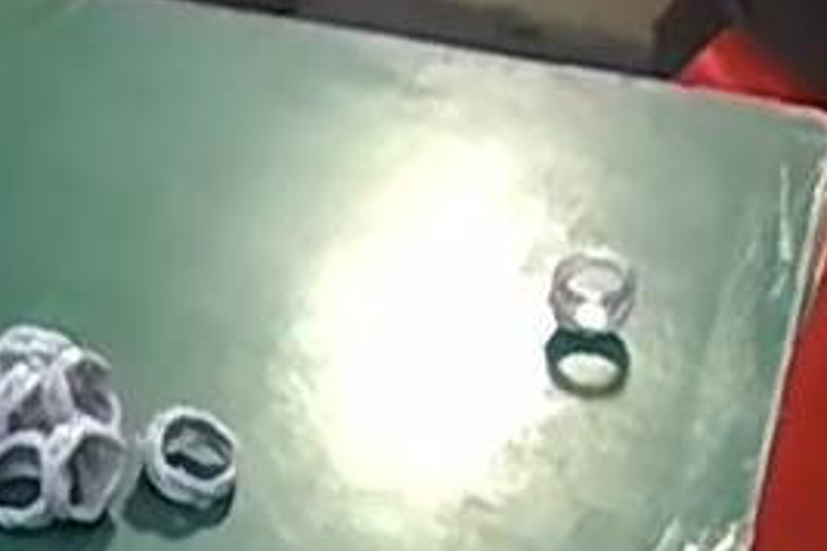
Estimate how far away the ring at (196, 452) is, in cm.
47.4
